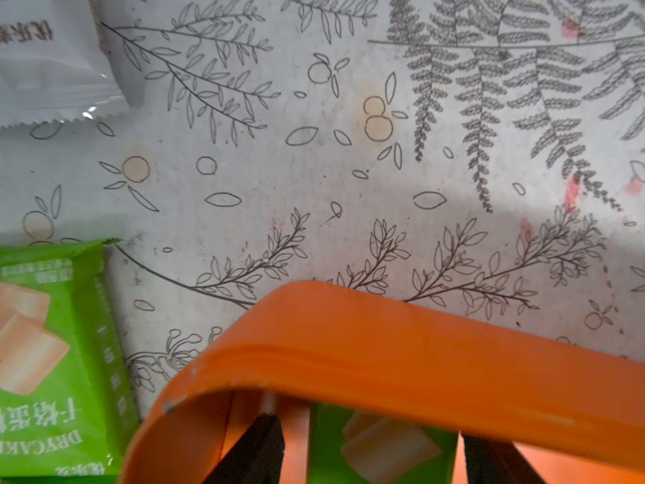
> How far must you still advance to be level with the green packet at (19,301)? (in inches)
0.5 inches
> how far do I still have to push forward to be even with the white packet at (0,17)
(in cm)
4.0 centimeters
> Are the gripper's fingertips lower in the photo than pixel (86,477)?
No
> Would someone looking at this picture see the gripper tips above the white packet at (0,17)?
No
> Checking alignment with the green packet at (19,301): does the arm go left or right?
Left
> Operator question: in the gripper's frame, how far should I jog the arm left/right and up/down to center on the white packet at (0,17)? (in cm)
9.8 centimeters left / 10.0 centimeters up
